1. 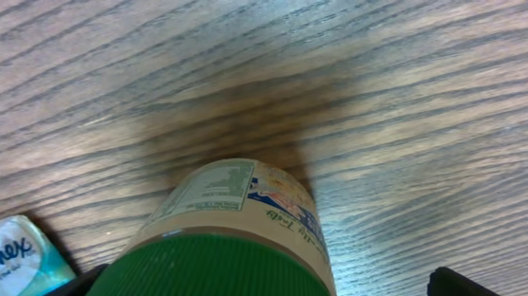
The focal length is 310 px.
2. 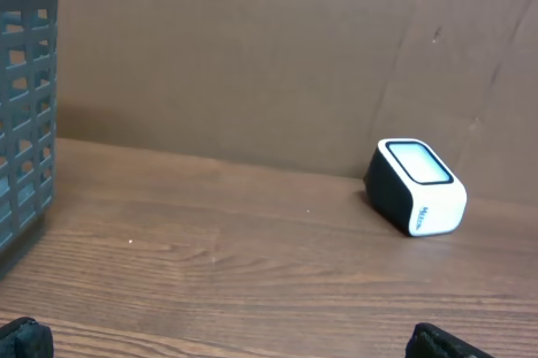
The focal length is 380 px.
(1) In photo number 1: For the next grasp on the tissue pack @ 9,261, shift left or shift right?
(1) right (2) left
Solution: (2) left
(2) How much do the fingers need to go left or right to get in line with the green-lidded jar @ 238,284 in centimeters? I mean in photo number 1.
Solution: 0.8 cm to the left
